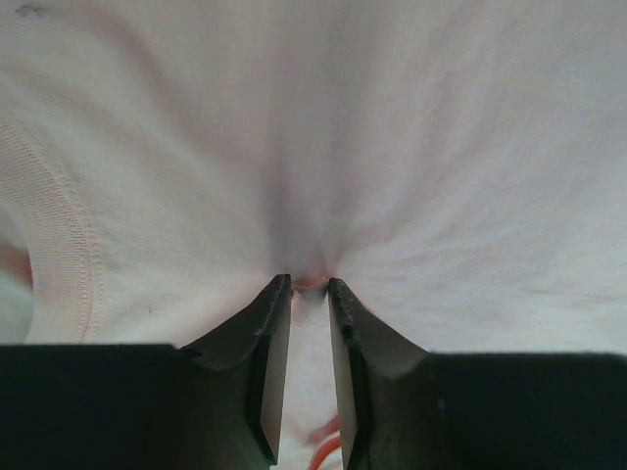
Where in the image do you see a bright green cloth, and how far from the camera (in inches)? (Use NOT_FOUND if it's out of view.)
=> NOT_FOUND
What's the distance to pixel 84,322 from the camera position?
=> approx. 6.7 inches
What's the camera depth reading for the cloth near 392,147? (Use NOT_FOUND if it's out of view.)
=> approx. 5.2 inches
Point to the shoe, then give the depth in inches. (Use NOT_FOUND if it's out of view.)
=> NOT_FOUND
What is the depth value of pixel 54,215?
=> approx. 5.6 inches
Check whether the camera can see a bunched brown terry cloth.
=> nope
